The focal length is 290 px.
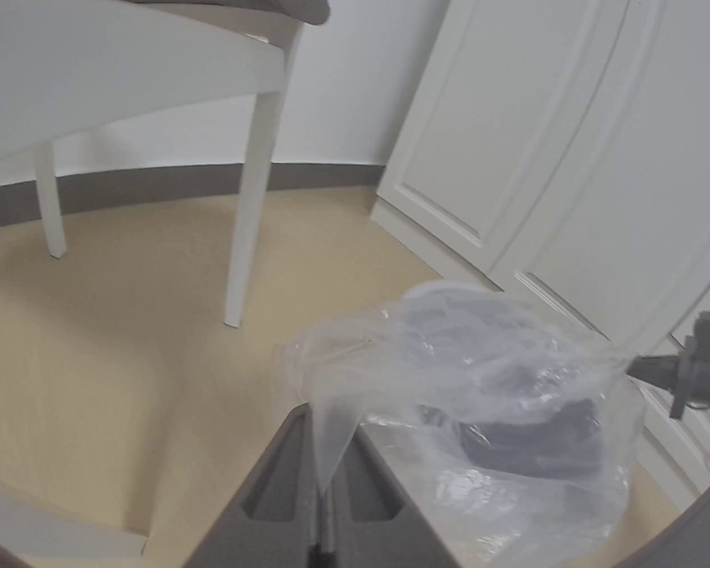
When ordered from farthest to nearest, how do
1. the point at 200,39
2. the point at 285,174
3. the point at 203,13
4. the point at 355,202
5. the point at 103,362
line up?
the point at 355,202 → the point at 285,174 → the point at 103,362 → the point at 203,13 → the point at 200,39

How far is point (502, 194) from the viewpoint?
0.608 meters

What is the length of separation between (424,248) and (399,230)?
0.315 ft

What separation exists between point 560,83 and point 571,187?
214 millimetres

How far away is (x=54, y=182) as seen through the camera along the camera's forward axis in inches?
11.88

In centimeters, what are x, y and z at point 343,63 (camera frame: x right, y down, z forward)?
(-1.7, -60.4, 67.5)

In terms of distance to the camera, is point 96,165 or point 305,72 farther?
point 305,72

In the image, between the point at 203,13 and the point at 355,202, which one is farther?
the point at 355,202

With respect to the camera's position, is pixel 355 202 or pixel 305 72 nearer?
pixel 305 72

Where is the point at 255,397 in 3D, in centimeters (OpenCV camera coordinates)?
(-13.1, 15.6, 36.8)

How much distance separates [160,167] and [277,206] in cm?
32.5

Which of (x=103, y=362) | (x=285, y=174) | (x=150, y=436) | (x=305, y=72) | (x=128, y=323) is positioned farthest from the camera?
(x=285, y=174)

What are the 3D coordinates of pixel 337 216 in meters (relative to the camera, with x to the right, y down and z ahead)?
(-0.051, -0.198, 0.846)

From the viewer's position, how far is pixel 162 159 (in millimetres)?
536

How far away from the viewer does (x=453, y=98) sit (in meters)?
0.611

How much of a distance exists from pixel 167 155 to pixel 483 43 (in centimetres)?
77.7

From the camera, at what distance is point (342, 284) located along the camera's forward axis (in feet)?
2.016

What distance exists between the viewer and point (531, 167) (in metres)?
0.549

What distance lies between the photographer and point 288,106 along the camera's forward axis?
66.6cm

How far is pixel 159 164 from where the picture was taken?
0.538 m

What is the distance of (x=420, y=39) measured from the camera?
76.7 centimetres

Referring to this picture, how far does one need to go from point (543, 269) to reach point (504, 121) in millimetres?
332

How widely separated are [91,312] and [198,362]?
7.62 inches
